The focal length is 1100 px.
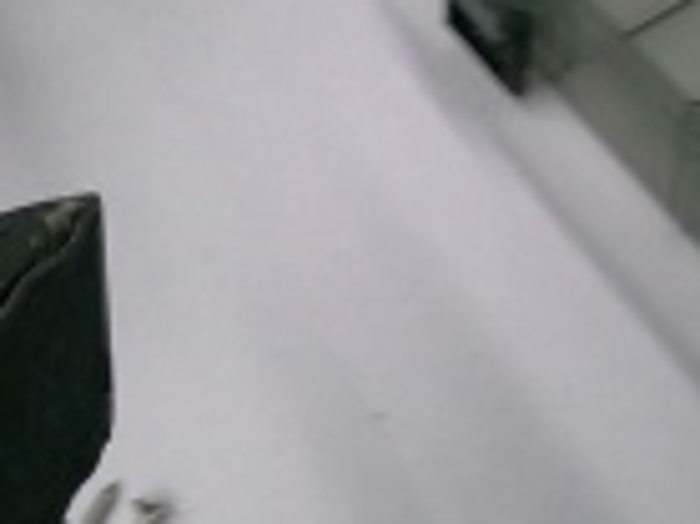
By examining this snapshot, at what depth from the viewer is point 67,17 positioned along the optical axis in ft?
0.91

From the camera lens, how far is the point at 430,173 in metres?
0.24

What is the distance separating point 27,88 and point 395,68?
0.09 metres

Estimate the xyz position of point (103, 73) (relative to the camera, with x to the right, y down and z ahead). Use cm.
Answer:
(-5.9, -4.6, 26.7)

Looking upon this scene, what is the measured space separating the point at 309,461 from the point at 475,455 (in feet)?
0.10

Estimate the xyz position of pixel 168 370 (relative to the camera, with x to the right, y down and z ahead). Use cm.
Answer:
(-3.6, 2.1, 22.6)

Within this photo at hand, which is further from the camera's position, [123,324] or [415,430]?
[123,324]

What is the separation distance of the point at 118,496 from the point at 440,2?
5.27 inches

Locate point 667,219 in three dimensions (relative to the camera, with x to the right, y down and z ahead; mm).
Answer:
(66, -9, 223)

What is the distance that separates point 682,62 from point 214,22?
11.3cm

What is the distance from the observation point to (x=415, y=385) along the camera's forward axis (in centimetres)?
21.5

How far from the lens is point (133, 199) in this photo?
0.813 ft

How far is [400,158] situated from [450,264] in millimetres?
29

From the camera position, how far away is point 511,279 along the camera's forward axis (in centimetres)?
22.3

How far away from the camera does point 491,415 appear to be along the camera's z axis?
0.21m

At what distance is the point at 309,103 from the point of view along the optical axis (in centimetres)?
25.3

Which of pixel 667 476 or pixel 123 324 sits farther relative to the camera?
pixel 123 324

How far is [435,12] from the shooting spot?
0.854ft

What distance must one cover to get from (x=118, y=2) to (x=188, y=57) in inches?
1.12

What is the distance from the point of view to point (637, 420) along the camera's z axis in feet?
0.67
